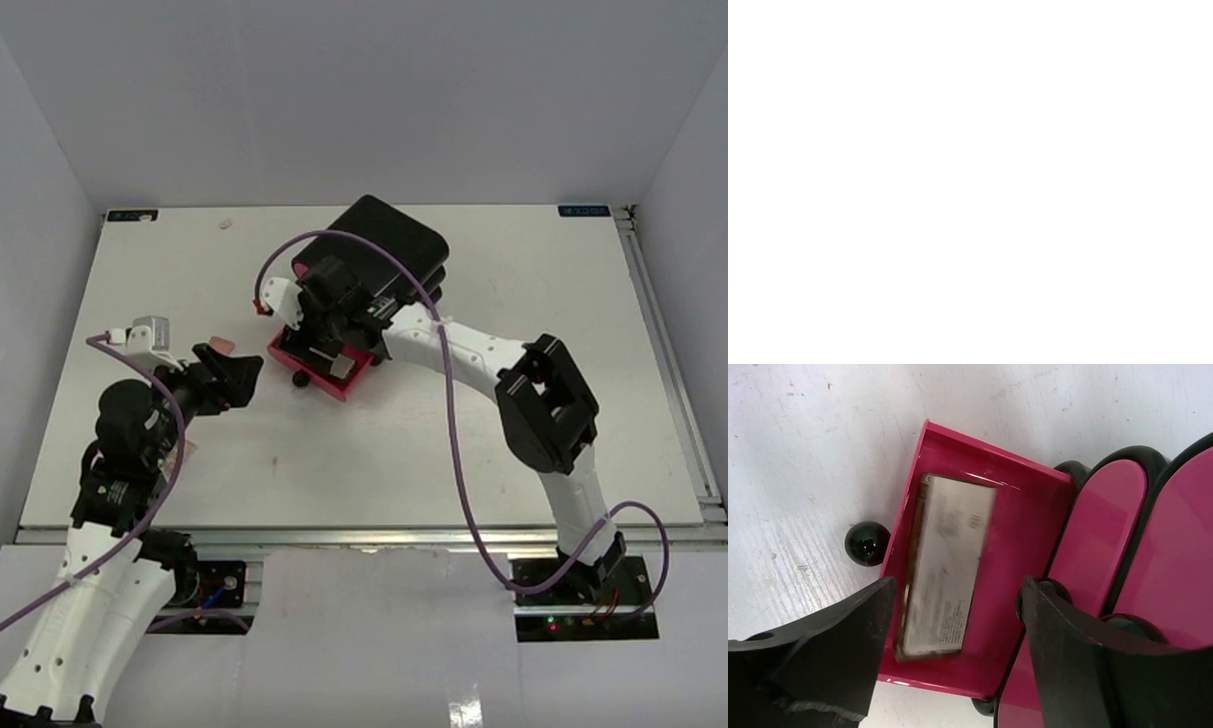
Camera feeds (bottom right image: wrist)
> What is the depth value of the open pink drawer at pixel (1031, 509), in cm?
24.0 cm
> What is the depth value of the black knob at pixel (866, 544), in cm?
18.7 cm
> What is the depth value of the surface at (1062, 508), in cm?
23.6 cm
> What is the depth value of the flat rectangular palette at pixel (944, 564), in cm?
20.4 cm
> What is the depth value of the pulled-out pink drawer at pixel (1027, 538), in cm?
24.3 cm
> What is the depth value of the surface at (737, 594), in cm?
20.0 cm
